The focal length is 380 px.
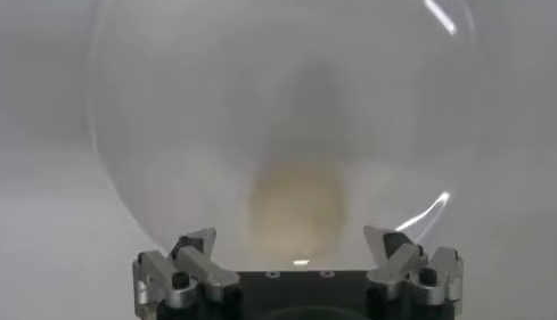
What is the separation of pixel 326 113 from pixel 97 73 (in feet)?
0.587

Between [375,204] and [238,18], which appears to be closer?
[238,18]

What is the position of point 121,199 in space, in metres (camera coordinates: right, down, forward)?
(-0.120, 0.030, 0.288)

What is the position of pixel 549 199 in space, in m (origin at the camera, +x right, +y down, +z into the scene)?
(0.265, 0.039, 0.370)

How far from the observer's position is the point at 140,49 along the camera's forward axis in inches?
10.90

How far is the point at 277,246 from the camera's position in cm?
32.4

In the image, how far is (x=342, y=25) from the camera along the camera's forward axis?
0.998ft

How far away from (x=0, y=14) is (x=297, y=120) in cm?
23.2

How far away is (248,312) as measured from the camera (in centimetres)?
14.2

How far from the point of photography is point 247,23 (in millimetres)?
292

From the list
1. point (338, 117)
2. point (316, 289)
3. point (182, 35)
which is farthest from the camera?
point (338, 117)

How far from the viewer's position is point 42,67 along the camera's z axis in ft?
0.896

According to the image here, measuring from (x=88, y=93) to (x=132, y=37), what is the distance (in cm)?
5.4

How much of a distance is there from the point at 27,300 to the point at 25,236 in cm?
5.1

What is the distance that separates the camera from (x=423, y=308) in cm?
14.4

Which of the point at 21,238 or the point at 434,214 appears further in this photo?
the point at 434,214

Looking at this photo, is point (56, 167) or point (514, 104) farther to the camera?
point (514, 104)

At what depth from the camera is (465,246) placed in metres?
0.358

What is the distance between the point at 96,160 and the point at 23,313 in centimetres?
13.4

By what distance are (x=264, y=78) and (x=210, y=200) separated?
0.109m

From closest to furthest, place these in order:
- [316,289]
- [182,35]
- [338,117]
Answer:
[316,289] < [182,35] < [338,117]

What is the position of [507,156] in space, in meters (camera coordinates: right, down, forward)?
(0.214, -0.003, 0.353)

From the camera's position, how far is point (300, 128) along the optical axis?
12.32 inches
